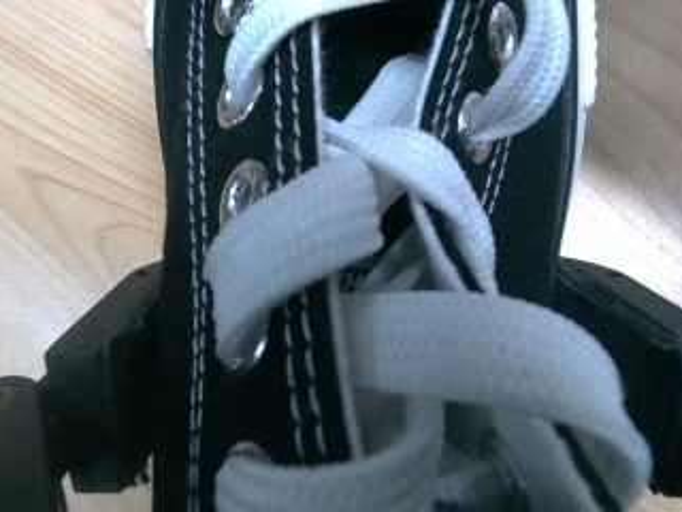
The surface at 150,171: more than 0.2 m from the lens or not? No.
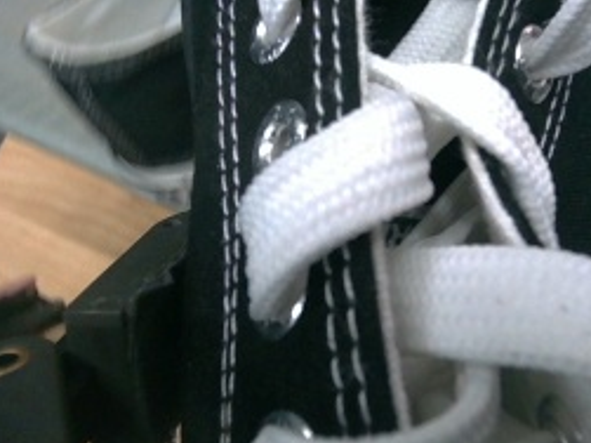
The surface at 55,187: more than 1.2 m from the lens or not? No.
